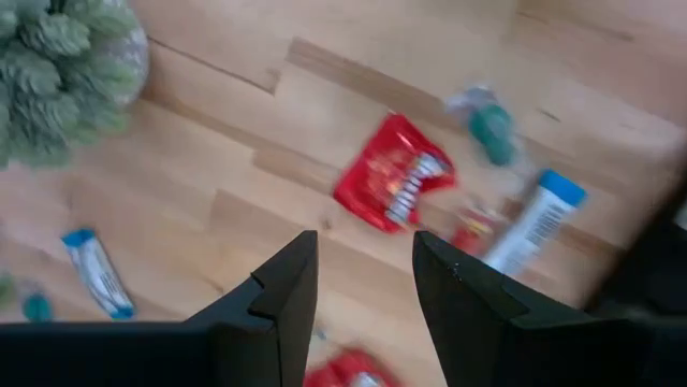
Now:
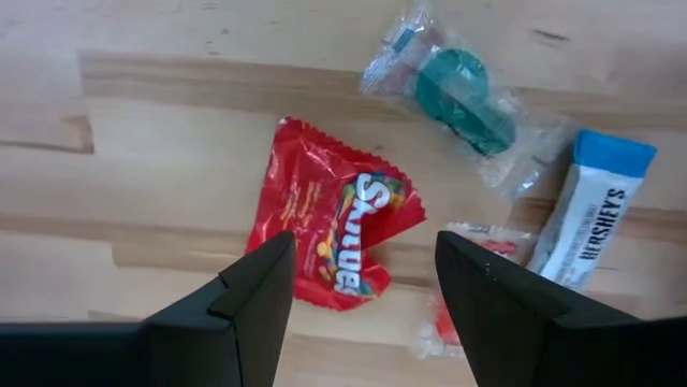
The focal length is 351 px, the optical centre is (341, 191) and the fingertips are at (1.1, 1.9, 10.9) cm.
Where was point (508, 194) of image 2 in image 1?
[501, 190]
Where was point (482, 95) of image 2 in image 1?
[506, 133]
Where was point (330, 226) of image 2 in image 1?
[400, 176]
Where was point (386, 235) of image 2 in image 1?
[432, 190]
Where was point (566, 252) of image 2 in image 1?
[523, 234]
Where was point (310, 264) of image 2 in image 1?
[380, 195]
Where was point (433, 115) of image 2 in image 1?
[476, 135]
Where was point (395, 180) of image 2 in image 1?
[445, 163]
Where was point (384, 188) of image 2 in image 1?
[438, 165]
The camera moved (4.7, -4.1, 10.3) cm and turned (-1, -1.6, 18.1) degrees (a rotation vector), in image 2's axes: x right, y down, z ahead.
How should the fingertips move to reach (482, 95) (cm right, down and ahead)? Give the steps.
In image 1: (506, 133)
Lens distortion: small
With the camera's turn undone = (506, 133) rotated by (1, 1.6, -18.1) degrees = (491, 75)
Shift in y = 75 - 95 = -20 px
Pixels from centre = 75 - 191 = -116 px
Depth = (focal length × move down - pixels from centre × move ahead) / shift = (351 × (-4.1) - (-116) × 10.3) / (-20) = (-1439.1 - (-1194.8)) / (-20) = -244.3 / (-20) = 12.2 cm
Right of the camera = (x - centre x) × depth / focal length = (482 - 341) × 12.2 / 351 = 4.9 cm
Down from the camera = (y - centre y) × depth / focal length = (95 - 191) × 12.2 / 351 = -3.3 cm
Offset = (right, down, depth) - fingertips = (4.9, -3.3, 12.2) - (1.1, 1.9, 10.9) = (3.8, -5.2, 1.3) cm
Is that point where the fingertips would close? no
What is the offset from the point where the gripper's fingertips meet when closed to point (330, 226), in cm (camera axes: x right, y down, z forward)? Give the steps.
In image 1: (400, 176)
Lens distortion: small
With the camera's turn undone = (400, 176) rotated by (1, 1.6, -18.1) degrees = (401, 151)
Shift in y = 151 - 226 = -75 px
Pixels from centre = 151 - 191 = -40 px
Depth = (focal length × move down - pixels from centre × move ahead) / shift = (351 × (-4.1) - (-40) × 10.3) / (-75) = (-1439.1 - (-412)) / (-75) = -1027.1 / (-75) = 13.7 cm
Right of the camera = (x - centre x) × depth / focal length = (330 - 341) × 13.7 / 351 = -0.4 cm
Down from the camera = (y - centre y) × depth / focal length = (226 - 191) × 13.7 / 351 = 1.4 cm
Offset = (right, down, depth) - fingertips = (-0.4, 1.4, 13.7) - (1.1, 1.9, 10.9) = (-1.5, -0.5, 2.8) cm
Is that point where the fingertips would close? no
